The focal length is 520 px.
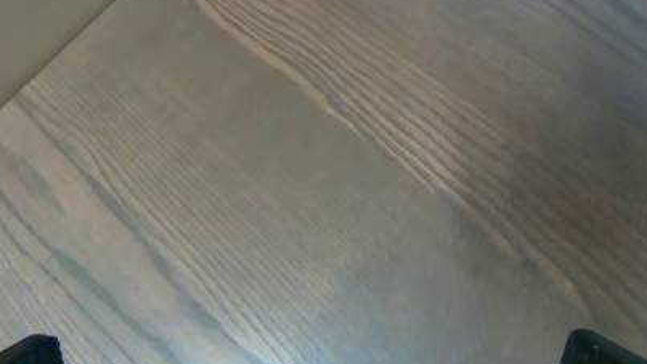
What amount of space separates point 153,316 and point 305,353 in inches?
5.06

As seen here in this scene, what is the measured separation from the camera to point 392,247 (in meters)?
0.411

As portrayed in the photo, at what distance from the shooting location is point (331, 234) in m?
0.420

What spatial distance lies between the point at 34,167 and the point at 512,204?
425mm

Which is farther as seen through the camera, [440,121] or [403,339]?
[440,121]

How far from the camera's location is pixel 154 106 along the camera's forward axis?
47.9cm

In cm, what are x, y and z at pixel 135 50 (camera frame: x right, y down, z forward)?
(-18.5, -13.0, 50.2)

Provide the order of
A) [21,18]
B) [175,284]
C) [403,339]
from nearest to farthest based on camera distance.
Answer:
[403,339] < [175,284] < [21,18]

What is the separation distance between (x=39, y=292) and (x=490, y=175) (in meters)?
0.390

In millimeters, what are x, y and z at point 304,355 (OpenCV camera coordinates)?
(-15, 131, 394)

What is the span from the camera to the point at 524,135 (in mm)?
425

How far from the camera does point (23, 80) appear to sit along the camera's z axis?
0.511 meters

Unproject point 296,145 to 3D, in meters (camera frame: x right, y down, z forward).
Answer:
(-0.024, -0.032, 0.448)

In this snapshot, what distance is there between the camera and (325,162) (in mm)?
440

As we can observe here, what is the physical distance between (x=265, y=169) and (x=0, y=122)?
278mm

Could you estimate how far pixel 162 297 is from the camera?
0.422 m

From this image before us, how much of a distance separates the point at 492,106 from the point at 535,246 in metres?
0.119

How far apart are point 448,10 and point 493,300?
10.03 inches

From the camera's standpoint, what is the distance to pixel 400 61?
0.460 m

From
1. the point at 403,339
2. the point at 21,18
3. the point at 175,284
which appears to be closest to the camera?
the point at 403,339

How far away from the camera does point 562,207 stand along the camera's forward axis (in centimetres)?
40.4

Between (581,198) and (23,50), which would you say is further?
(23,50)
